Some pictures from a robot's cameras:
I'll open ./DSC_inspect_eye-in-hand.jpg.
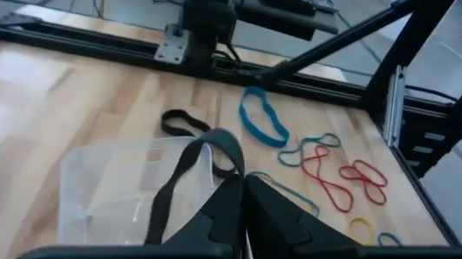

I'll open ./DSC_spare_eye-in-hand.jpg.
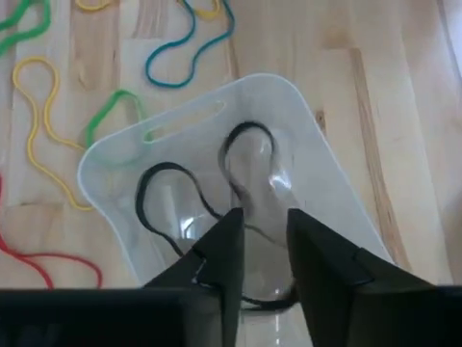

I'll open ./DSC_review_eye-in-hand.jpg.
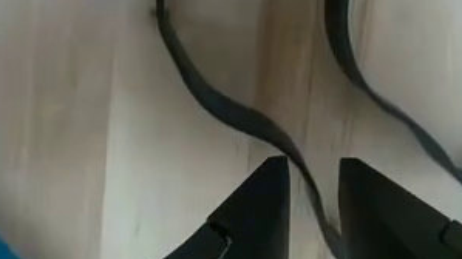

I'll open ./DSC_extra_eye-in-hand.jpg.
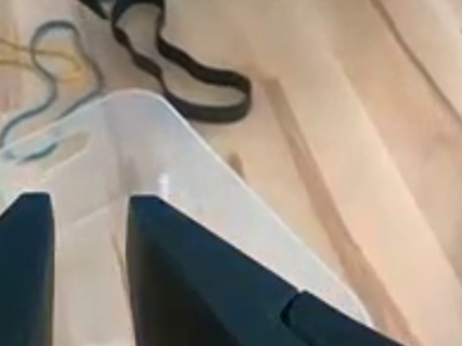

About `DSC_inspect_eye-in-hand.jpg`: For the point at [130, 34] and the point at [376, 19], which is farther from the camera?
The point at [130, 34], it's more distant.
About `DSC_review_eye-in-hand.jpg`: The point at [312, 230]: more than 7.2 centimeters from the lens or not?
yep
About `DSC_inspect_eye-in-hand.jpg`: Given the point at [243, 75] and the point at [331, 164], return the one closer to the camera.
The point at [331, 164] is closer.
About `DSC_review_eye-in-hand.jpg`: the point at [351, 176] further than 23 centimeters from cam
nope
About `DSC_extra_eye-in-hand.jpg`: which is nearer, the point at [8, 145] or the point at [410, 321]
Pretty sure it's the point at [410, 321].
